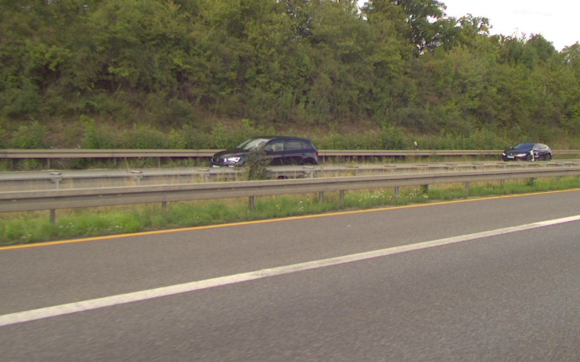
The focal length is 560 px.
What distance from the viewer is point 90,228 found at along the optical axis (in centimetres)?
943

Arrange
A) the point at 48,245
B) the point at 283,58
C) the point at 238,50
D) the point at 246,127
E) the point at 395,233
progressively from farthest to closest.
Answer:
the point at 283,58 → the point at 238,50 → the point at 246,127 → the point at 395,233 → the point at 48,245

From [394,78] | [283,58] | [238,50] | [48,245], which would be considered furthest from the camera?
[394,78]

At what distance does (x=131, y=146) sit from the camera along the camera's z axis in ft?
80.5

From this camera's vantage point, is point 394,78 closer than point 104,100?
No

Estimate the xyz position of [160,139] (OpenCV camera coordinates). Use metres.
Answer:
(-5.81, -1.79, 25.03)

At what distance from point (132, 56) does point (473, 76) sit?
29.1 metres

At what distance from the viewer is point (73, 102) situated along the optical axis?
24.9 metres

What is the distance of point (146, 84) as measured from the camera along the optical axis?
2842 centimetres

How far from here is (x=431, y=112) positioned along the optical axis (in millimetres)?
41354

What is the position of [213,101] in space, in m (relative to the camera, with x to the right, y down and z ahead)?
(-4.19, -4.27, 30.82)

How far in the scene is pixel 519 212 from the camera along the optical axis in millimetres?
12217

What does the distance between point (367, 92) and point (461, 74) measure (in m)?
13.1

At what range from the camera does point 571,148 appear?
162 ft

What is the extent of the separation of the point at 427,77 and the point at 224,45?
61.5 ft

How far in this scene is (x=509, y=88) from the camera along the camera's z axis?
50.3 m

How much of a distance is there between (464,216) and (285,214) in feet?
12.2

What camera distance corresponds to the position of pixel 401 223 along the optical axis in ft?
34.2

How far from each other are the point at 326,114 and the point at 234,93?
6.23 meters

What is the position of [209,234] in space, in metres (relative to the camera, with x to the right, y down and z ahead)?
(-1.31, 0.84, 9.26)

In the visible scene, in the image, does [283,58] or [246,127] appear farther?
[283,58]

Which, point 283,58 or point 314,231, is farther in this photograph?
point 283,58

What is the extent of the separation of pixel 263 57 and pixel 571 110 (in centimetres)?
4044
